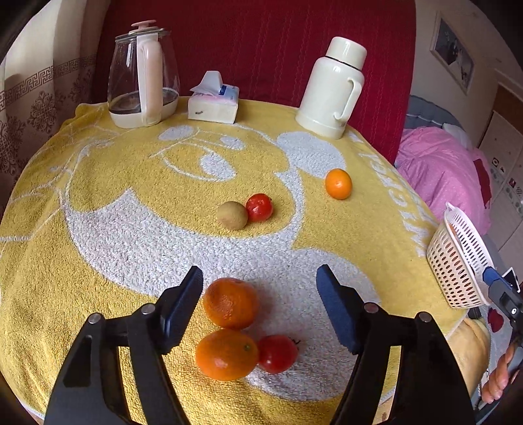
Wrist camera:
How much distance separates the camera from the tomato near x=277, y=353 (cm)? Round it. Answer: 11 centimetres
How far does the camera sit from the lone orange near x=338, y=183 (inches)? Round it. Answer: 10 inches
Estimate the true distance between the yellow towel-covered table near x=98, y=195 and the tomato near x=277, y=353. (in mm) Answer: 243 millimetres
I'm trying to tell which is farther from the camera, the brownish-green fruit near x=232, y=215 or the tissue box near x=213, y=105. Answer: the tissue box
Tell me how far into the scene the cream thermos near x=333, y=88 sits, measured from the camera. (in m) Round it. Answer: 0.34 metres
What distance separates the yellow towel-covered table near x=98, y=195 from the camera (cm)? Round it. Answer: 18 centimetres
